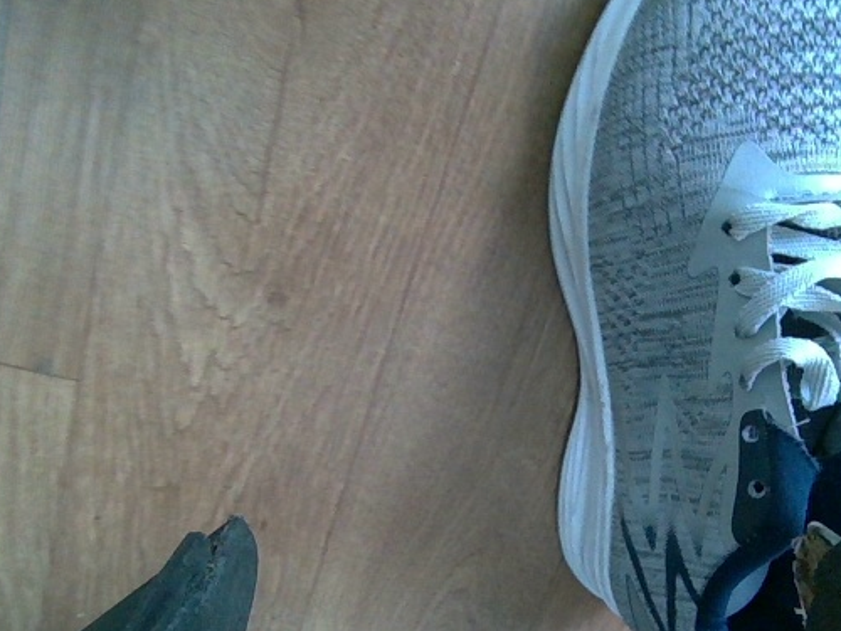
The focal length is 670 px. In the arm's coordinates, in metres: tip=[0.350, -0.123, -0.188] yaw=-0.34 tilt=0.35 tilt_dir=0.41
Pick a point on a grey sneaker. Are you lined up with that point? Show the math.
Grey sneaker: pixel (683, 327)
Where the gripper would land: (370, 336)
Gap right in the picture ≈ 0.081 m
Gap up in the picture ≈ 0.016 m
Picture right, in the arm's axes = (cos(yaw), sin(yaw)) = (cos(-0.34), sin(-0.34)) = (0.943, -0.333)
Picture up, in the arm's axes = (-sin(yaw), cos(yaw)) = (0.333, 0.943)
Move = gap right * picture right + gap up * picture up = 0.081 * (0.943, -0.333) + 0.016 * (0.333, 0.943) = (0.082, -0.012) m
Goal = tip + move = (0.350, -0.123) + (0.082, -0.012) = (0.432, -0.135) m
Length of the move = sqrt(0.082^2 + (-0.012)^2) = 0.083 m
Lined up (within 0.02 m)? 0.083 >= 0.02, so no
